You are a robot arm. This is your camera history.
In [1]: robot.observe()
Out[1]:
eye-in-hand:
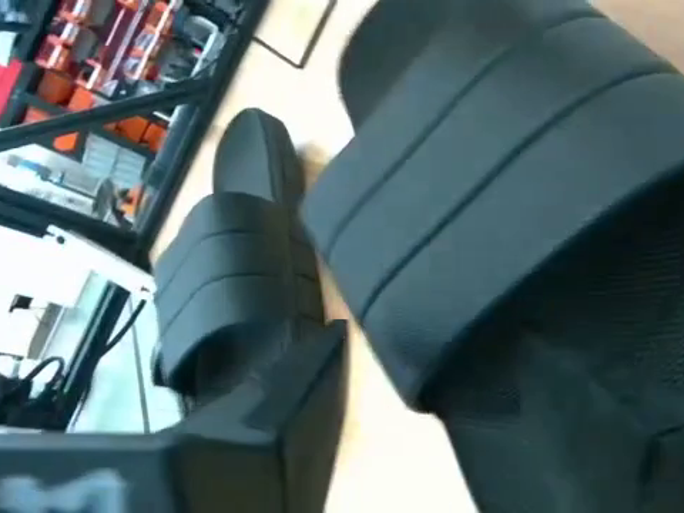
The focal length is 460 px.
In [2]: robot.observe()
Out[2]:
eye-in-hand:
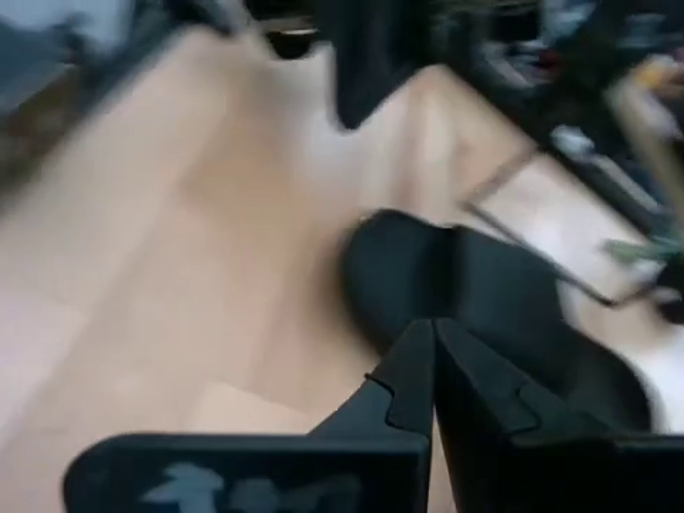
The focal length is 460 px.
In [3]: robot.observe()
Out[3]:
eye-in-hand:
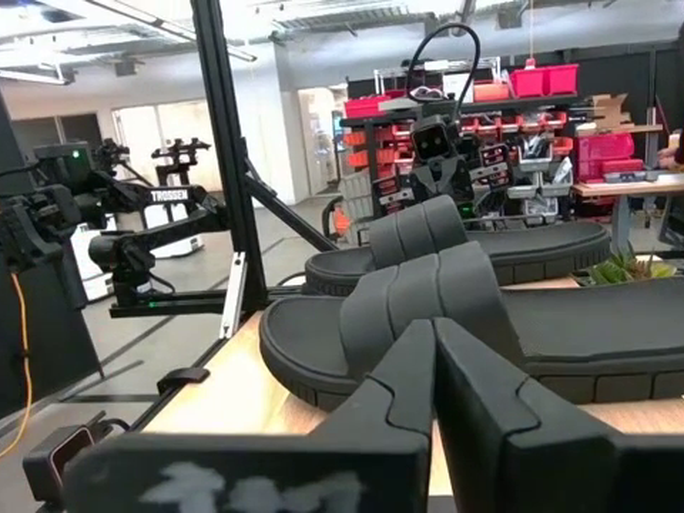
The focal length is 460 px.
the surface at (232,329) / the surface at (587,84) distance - 393.4 centimetres
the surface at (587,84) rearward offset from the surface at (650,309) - 337.1 centimetres
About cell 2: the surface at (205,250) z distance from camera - 21.6 centimetres
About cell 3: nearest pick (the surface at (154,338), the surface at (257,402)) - the surface at (257,402)
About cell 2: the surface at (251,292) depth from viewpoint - 21.7 centimetres
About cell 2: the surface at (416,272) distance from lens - 26.1 centimetres
